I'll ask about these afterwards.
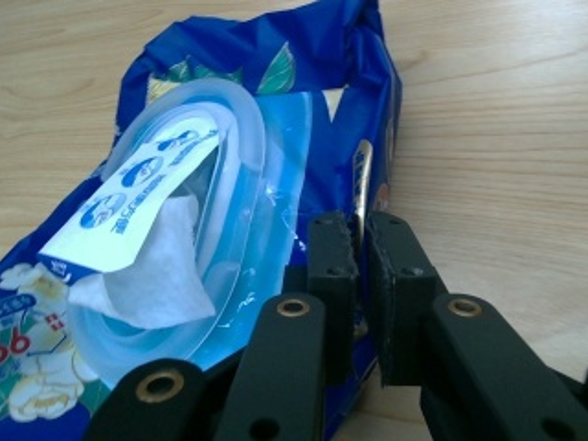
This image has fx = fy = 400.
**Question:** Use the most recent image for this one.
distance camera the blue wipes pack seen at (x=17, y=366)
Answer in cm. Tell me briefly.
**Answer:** 12.6 centimeters from the camera.

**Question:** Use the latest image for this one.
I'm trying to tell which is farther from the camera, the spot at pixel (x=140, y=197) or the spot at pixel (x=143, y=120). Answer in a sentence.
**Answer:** The spot at pixel (x=143, y=120) is the farther one.

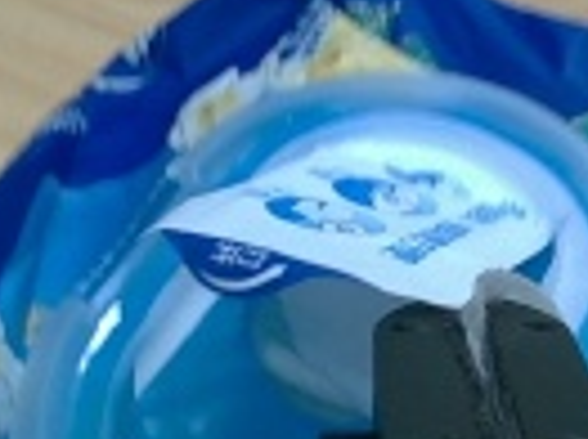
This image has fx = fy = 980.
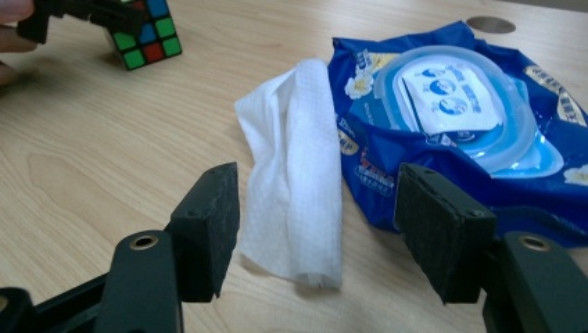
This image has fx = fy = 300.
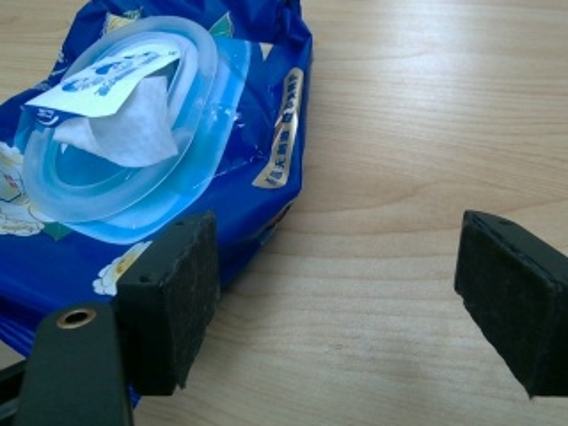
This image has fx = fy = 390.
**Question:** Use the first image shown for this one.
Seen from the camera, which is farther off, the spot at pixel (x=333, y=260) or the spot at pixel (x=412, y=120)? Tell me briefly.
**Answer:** Looks like the spot at pixel (x=412, y=120).

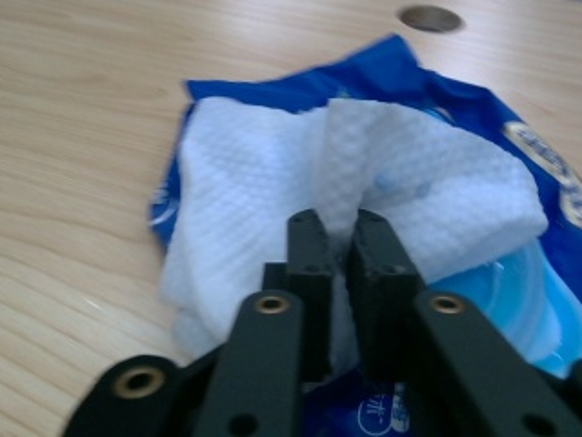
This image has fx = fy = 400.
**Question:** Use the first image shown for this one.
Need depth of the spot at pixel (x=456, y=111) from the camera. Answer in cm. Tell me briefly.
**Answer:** Depth: 15.2 centimeters.

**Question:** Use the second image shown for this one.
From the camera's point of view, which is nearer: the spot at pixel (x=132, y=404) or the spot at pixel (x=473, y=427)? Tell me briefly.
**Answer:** Should be the spot at pixel (x=473, y=427).

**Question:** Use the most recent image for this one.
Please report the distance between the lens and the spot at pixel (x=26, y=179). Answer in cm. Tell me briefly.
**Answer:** Around 18.3 centimeters.

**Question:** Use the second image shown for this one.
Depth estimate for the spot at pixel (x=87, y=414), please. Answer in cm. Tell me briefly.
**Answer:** Around 14.1 centimeters.

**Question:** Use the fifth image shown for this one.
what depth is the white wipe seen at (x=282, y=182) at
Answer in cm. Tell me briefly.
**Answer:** Roughly 11.8 centimeters from the viewpoint.

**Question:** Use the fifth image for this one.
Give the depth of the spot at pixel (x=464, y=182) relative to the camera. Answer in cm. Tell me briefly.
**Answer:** Somewhere near 11.3 centimeters.

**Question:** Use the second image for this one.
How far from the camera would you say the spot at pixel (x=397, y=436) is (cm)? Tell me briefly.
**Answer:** About 7.8 centimeters.

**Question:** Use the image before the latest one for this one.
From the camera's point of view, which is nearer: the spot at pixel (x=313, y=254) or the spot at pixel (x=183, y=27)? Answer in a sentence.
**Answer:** The nearer one is the spot at pixel (x=313, y=254).

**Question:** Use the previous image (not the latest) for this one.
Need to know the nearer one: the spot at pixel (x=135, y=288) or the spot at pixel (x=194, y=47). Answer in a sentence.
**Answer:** The spot at pixel (x=135, y=288) is nearer.

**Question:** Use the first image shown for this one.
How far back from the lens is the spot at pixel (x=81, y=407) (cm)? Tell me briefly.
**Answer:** Depth: 12.0 centimeters.

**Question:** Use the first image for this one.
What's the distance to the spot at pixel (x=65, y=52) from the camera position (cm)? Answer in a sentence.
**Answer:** It's roughly 30.5 centimeters from the lens.

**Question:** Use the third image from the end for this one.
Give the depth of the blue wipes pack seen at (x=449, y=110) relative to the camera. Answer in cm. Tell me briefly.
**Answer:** Close to 16.7 centimeters.

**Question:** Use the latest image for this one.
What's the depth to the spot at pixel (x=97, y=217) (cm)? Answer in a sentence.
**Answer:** Its depth is about 16.9 centimeters.

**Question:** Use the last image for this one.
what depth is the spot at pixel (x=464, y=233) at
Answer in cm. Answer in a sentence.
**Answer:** The camera is 10.3 centimeters from the spot at pixel (x=464, y=233).

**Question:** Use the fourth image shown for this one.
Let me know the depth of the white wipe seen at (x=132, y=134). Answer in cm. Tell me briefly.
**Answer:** 15.4 centimeters, roughly.

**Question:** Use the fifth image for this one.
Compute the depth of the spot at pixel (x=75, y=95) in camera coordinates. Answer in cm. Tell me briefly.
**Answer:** Approximately 22.6 centimeters.

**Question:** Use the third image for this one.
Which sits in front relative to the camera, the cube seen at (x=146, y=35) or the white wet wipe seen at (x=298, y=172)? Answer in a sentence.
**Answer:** Pretty sure it's the white wet wipe.

